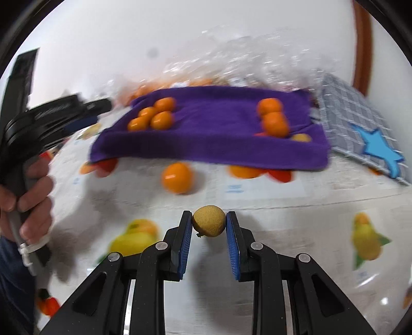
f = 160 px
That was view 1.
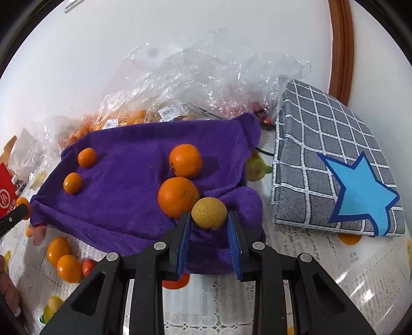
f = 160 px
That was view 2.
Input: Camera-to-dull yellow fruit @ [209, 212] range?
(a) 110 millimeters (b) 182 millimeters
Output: (a)
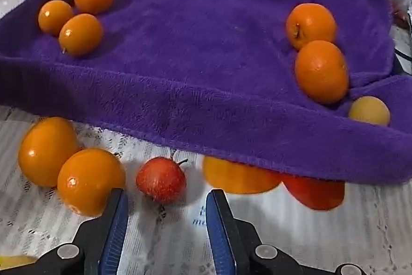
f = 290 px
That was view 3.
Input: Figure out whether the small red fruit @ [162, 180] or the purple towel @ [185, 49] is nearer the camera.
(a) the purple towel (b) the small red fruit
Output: (b)
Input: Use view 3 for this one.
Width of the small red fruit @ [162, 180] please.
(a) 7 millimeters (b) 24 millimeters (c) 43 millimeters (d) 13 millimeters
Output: (b)
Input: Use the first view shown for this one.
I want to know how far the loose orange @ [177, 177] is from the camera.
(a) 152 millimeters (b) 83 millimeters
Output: (a)
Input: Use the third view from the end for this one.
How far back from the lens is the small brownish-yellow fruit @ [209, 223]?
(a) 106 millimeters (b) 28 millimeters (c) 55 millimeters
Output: (a)
